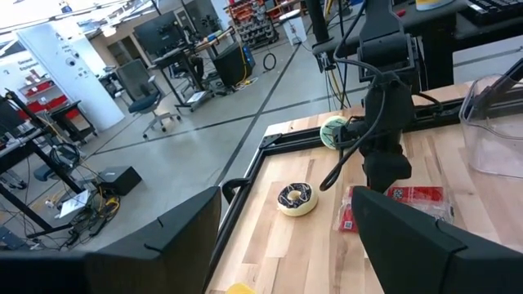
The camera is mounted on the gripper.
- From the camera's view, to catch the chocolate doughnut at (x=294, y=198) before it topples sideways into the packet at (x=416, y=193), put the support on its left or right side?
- right
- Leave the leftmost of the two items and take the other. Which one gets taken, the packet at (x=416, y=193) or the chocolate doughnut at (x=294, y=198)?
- the packet
